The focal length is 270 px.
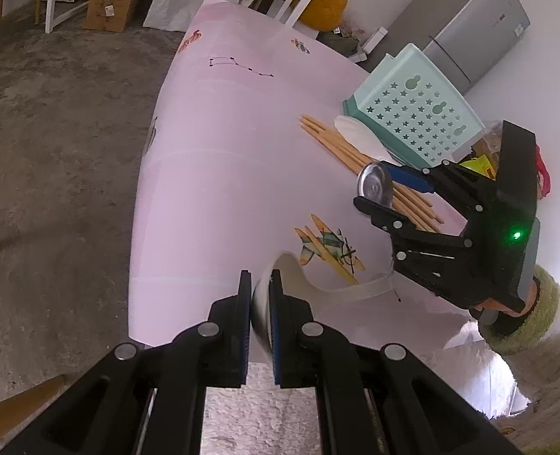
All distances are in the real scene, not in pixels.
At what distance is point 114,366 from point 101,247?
588 mm

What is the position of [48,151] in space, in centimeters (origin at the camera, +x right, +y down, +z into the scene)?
(-63.7, -20.4, 50.7)

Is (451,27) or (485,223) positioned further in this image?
(451,27)

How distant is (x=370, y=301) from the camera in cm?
20.3

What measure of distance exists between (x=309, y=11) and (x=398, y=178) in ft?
5.347

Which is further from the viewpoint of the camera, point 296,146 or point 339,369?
point 296,146

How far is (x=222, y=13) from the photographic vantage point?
342 millimetres

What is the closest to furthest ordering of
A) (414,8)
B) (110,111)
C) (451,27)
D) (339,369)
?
(339,369) < (110,111) < (451,27) < (414,8)

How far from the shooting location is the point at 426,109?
0.986 feet

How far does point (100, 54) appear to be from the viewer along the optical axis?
0.734m

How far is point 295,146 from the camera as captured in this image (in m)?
0.239

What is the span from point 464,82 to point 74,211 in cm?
244.3

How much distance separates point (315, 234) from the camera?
0.662 feet

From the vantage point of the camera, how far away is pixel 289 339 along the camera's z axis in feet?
0.257

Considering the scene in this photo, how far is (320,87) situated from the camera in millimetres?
343

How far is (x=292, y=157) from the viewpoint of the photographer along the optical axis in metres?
0.231

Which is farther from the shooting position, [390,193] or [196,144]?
[390,193]

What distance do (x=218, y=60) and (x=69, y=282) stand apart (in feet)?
1.756

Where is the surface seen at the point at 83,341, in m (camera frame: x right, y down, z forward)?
(-0.403, 0.249, 0.409)

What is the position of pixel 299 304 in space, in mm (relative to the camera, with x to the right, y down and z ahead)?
(7, 28, 95)

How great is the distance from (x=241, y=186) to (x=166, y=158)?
2.60 inches

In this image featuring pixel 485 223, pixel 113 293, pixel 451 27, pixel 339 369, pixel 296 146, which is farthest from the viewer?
pixel 451 27

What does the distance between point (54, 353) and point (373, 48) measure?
259.2 centimetres
